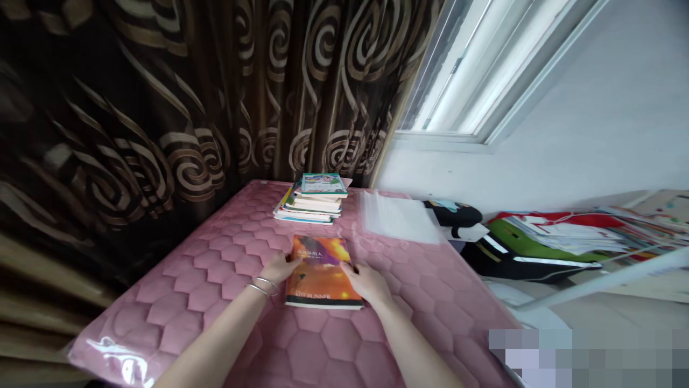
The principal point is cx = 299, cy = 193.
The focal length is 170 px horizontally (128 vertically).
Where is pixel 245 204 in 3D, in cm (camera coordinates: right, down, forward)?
(-22.5, 6.0, 70.8)

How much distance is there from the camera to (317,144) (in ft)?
2.629

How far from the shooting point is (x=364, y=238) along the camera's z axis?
1.781ft

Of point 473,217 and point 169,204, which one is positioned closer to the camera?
point 169,204

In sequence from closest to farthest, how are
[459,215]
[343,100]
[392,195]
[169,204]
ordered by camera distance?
[169,204]
[343,100]
[392,195]
[459,215]

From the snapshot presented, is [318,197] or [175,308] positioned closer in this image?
[175,308]

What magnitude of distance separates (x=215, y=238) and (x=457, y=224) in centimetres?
120.2

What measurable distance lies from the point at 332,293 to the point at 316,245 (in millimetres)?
146

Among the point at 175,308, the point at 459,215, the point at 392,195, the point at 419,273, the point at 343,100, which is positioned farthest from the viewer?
the point at 459,215

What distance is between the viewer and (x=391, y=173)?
0.971m

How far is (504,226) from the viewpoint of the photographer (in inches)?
43.01

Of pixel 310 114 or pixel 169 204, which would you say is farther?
pixel 310 114

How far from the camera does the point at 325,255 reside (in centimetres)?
44.4

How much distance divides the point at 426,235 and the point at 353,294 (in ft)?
1.192

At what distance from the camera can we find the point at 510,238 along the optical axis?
1.042m

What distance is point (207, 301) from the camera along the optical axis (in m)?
0.348

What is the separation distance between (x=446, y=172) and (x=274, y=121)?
1009 mm

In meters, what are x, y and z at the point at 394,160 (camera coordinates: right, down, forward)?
(0.518, -0.240, 0.924)

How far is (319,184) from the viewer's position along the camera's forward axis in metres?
0.605

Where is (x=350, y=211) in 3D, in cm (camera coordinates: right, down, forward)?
(20.7, 9.5, 68.5)

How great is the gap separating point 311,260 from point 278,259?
0.097m

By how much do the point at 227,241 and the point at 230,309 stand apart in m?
0.266

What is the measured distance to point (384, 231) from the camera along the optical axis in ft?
1.804
